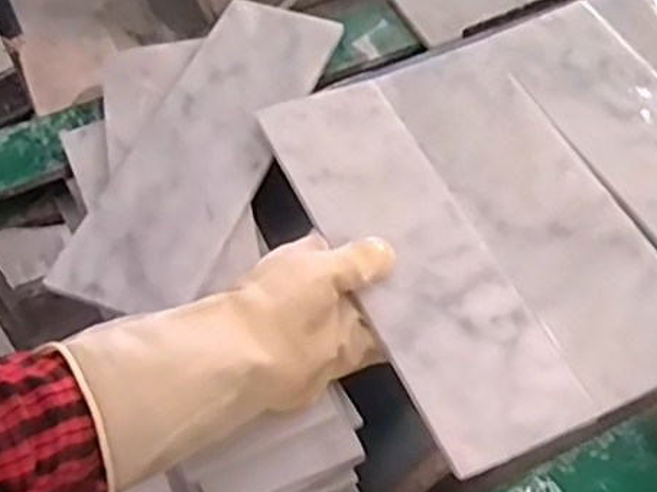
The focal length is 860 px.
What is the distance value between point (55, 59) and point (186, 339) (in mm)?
490

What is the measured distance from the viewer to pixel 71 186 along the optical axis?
67.1cm

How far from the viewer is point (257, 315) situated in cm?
47.8

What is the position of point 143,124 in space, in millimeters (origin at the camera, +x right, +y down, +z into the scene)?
(-139, -91, 649)

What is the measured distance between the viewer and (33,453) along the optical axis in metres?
0.377

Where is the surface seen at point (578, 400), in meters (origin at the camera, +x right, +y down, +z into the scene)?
(0.151, 0.093, 0.521)

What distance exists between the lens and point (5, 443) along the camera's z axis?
37.3 cm

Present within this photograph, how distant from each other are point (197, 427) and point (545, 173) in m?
0.314

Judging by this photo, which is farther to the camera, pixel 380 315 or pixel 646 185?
pixel 646 185

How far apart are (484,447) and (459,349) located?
6.2 cm

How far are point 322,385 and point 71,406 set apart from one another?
0.177 m

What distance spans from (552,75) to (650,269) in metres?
0.184

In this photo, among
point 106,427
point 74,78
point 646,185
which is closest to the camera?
point 106,427

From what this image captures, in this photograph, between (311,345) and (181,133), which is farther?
(181,133)

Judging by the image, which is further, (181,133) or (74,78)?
(74,78)

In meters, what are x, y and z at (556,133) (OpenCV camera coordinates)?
(0.168, -0.083, 0.636)

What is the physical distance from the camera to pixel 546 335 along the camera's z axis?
0.544 meters

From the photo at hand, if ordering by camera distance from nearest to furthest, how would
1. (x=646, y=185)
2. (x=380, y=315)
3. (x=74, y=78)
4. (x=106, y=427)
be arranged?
1. (x=106, y=427)
2. (x=380, y=315)
3. (x=646, y=185)
4. (x=74, y=78)

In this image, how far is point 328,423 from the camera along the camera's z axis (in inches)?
21.18

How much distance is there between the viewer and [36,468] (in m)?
0.381

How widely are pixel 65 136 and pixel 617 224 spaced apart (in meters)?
0.417

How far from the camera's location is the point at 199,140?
63.2 cm

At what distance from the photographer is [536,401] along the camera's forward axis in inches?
20.23
